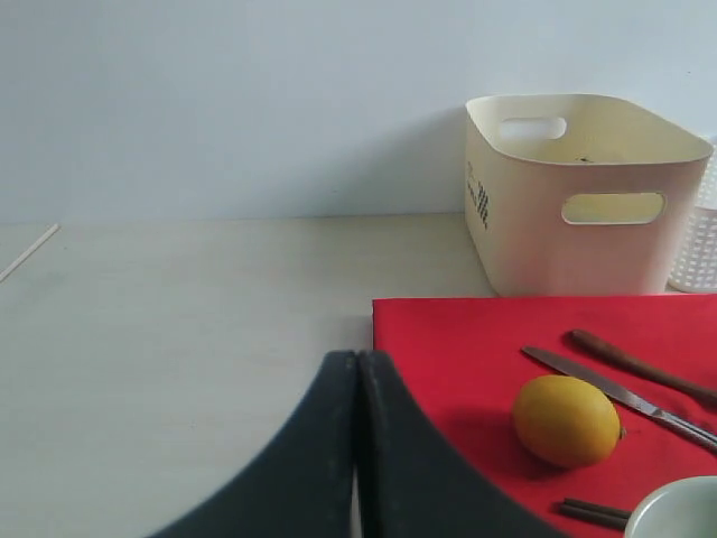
**Question:** Is there a thin pale strip in this image?
**Answer:** Yes

